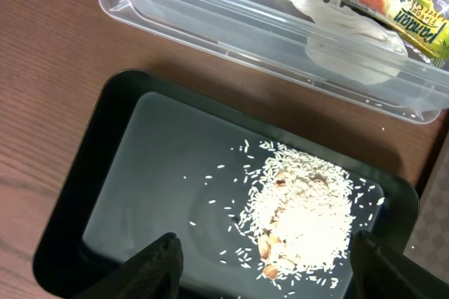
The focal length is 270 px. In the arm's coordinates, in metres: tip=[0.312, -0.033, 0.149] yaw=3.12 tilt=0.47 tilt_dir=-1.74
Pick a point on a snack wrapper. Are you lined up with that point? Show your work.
Snack wrapper: pixel (425, 28)
Where the gripper would land: (250, 188)
Offset right in the image ≈ 0.155 m
Offset up in the image ≈ 0.145 m
Image right, in the arm's axes = (cos(yaw), sin(yaw)) = (cos(3.12), sin(3.12)) = (-1.000, 0.022)
Image up, in the arm's axes = (-sin(yaw), cos(yaw)) = (-0.022, -1.000)
Move = offset right * image right + offset up * image up = 0.155 * (-1.000, 0.022) + 0.145 * (-0.022, -1.000) = (-0.158, -0.142) m
New position = tip + move = (0.312, -0.033) + (-0.158, -0.142) = (0.154, -0.175) m
Distance to move = sqrt((-0.158)^2 + (-0.142)^2) = 0.212 m
Lined up (within 0.02 m)? 0.212 >= 0.02, so no
